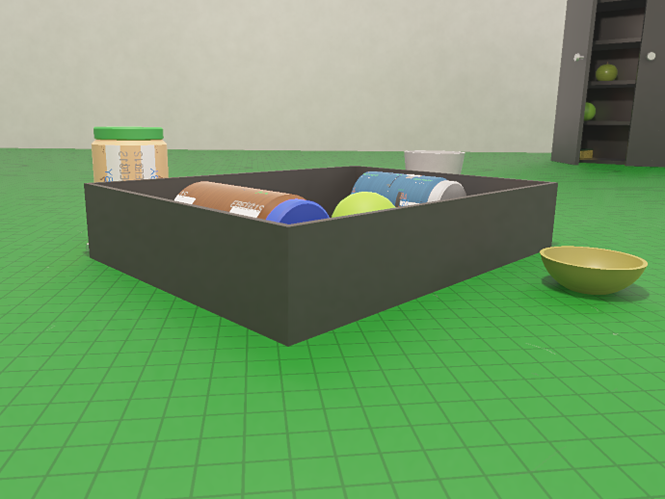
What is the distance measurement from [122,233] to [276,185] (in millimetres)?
251

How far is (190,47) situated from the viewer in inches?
102.57

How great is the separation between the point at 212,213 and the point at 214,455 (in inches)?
7.20

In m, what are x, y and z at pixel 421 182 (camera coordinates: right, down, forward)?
(0.100, -0.075, 0.592)

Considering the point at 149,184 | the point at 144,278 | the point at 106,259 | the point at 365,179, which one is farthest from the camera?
the point at 365,179

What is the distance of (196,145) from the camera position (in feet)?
8.92

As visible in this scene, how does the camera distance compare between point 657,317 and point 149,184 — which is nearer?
point 657,317

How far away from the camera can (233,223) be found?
13.64 inches

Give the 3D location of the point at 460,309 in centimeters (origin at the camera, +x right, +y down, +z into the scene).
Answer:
(9.5, 4.5, 39.8)

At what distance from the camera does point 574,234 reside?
0.69m

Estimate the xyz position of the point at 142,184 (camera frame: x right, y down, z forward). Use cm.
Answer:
(-19.9, -6.8, 54.8)

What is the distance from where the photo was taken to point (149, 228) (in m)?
0.43

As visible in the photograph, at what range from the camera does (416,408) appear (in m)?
0.26

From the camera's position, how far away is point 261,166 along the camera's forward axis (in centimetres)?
171.5

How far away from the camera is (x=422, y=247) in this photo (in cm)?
41.5

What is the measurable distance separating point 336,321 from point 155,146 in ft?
1.22

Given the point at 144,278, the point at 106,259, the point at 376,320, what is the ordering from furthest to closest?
the point at 106,259 > the point at 144,278 > the point at 376,320

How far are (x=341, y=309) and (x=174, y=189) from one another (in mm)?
302

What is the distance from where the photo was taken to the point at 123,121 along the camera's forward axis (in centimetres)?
264.0

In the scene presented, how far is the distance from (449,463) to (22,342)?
263 millimetres

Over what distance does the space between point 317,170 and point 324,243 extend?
0.41 metres
